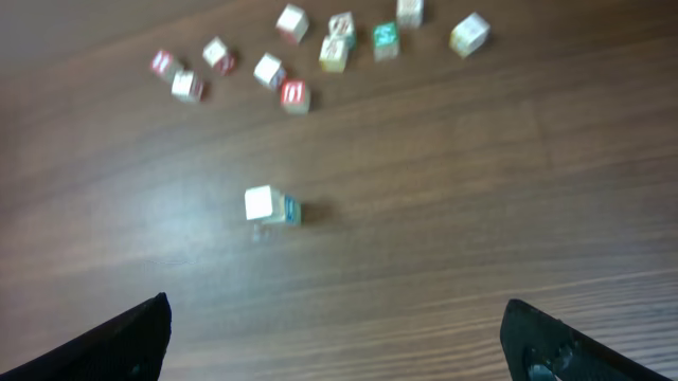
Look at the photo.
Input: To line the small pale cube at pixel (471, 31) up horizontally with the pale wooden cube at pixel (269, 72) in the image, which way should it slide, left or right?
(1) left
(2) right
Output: (1)
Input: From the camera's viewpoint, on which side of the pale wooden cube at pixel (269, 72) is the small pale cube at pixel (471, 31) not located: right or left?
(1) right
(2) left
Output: (2)
